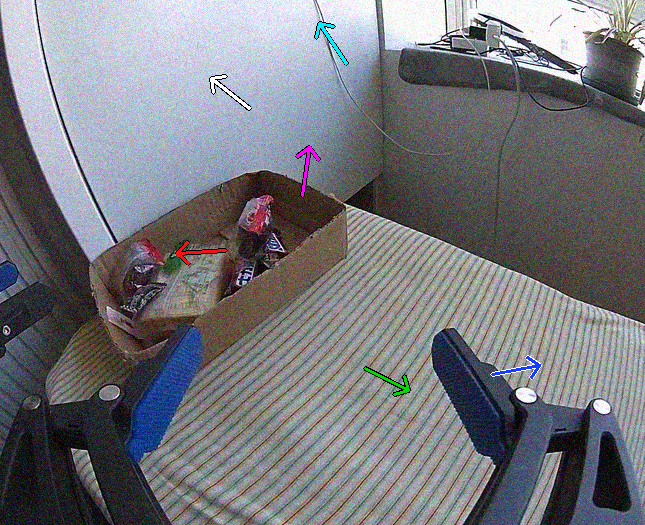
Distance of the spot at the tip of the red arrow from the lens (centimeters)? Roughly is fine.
31
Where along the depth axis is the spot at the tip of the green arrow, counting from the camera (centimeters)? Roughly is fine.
23
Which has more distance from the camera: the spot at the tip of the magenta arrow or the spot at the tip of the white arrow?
spot at the tip of the magenta arrow
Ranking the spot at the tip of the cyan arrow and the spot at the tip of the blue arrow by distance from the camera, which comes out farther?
spot at the tip of the cyan arrow
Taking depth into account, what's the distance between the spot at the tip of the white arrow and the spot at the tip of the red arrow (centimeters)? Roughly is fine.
22
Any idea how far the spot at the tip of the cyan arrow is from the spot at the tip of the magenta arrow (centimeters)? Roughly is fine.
23
